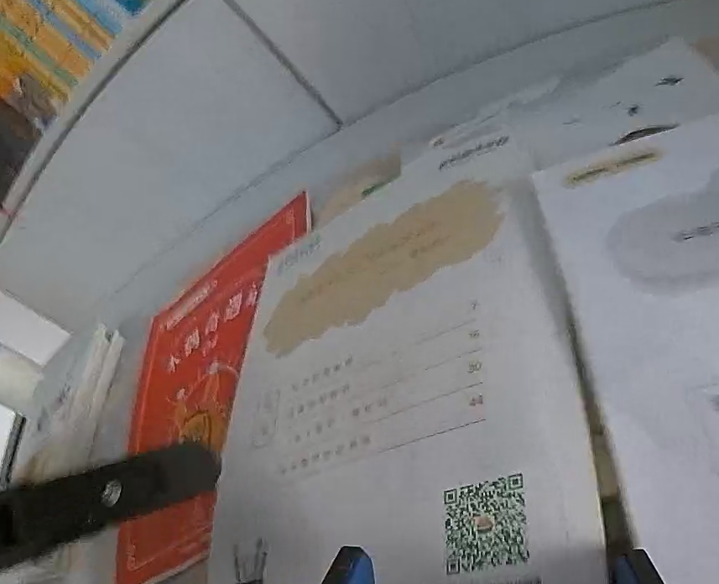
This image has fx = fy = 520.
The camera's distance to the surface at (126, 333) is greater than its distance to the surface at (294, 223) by 13.4 centimetres.
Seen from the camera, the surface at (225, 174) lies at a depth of 46.5 centimetres.
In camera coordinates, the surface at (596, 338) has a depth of 13.9 centimetres.
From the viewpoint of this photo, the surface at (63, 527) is 11.7 centimetres away.
